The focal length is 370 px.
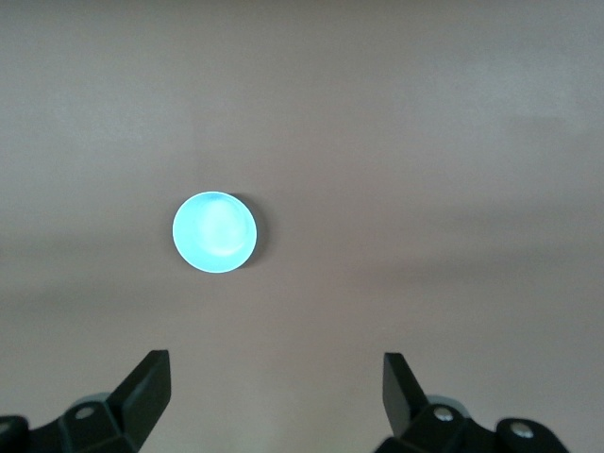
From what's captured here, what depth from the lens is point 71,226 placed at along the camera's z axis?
563 mm

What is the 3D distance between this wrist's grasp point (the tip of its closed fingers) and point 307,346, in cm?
44.9

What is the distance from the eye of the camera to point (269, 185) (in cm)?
54.9

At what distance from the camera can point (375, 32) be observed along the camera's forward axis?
50.8 centimetres

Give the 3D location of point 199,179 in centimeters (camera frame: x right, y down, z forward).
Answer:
(-15.7, -7.2, 54.8)

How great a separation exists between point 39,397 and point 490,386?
761mm

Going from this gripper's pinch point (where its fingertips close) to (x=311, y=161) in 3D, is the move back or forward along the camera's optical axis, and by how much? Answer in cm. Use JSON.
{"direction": "forward", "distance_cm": 37.8}

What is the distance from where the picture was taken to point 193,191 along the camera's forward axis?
1.809 feet

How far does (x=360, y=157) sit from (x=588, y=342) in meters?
0.476

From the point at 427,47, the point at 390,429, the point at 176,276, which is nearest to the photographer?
the point at 427,47

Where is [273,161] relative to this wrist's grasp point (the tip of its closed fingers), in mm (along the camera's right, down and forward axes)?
(-35, -158, 378)

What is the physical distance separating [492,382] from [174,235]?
56.0 centimetres

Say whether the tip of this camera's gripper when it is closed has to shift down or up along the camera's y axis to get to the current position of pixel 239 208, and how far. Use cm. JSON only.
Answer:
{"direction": "up", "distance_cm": 9.0}

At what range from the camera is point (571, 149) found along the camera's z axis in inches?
20.97

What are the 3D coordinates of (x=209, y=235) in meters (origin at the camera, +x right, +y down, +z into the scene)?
(-0.145, 0.012, 0.563)

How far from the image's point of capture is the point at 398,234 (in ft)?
1.833

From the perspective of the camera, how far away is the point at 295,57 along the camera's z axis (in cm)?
51.4

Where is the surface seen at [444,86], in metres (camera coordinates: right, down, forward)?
(0.201, -0.203, 0.520)

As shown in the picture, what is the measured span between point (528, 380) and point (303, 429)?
38.3 cm

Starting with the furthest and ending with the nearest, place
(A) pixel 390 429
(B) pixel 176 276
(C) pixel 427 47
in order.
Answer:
(A) pixel 390 429 > (B) pixel 176 276 > (C) pixel 427 47

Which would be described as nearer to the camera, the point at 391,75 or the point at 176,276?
the point at 391,75

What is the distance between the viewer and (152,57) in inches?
20.30

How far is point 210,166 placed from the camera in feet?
1.786

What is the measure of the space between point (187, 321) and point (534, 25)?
0.675 meters

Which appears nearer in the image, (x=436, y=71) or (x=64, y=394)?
(x=436, y=71)

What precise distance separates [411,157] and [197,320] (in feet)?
1.375
